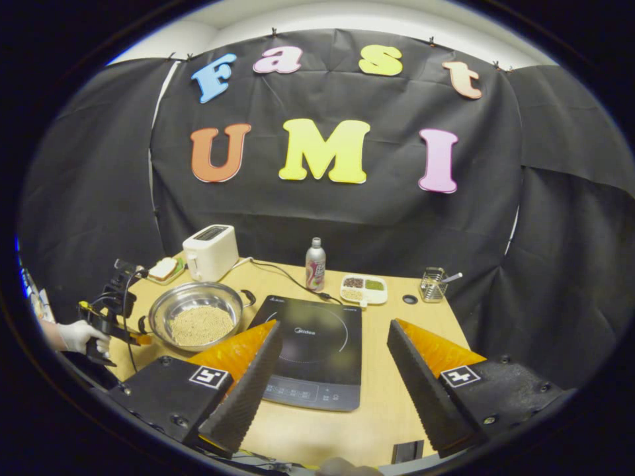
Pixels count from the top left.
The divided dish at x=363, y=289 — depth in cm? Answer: 69.2
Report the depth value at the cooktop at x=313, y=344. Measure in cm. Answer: 41.0
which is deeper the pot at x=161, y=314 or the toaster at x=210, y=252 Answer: toaster
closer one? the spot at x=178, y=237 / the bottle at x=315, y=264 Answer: bottle at x=315, y=264
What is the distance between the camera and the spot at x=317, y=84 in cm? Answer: 70.8
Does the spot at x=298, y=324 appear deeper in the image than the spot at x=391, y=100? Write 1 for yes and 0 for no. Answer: 0
